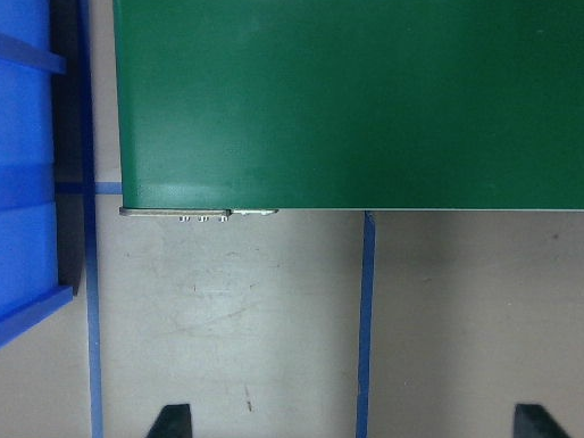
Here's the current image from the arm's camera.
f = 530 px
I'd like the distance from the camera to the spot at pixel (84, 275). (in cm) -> 46.8 cm
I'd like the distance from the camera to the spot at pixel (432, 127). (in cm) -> 37.1 cm
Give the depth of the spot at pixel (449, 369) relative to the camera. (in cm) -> 46.5 cm
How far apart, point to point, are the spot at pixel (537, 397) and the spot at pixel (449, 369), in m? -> 0.086 m
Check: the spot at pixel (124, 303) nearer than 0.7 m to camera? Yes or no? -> Yes
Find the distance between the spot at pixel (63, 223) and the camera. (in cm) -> 46.2 cm
